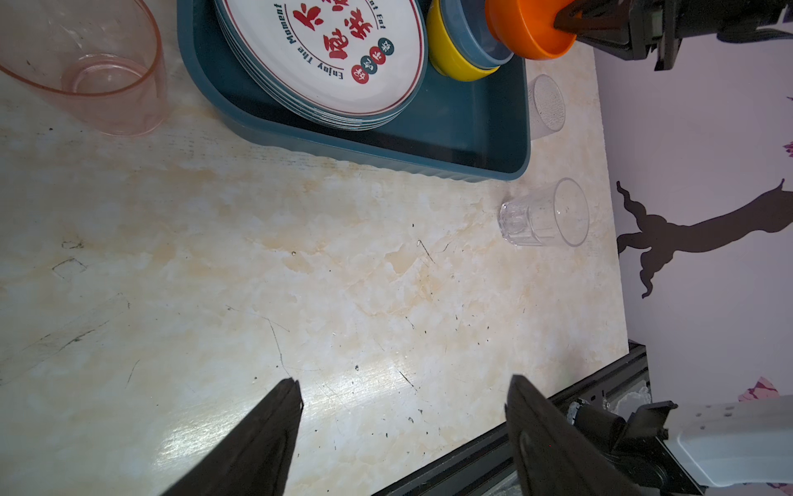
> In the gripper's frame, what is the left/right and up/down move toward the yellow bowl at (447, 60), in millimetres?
right 59 mm, up 113 mm
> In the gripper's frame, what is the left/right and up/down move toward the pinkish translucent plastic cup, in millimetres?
left 228 mm, up 110 mm
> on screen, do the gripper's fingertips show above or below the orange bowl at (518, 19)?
below
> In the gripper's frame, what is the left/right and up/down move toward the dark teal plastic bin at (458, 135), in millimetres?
right 85 mm, up 32 mm
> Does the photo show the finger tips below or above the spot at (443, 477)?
above
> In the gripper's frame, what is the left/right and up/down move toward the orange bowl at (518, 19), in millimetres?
right 108 mm, up 138 mm
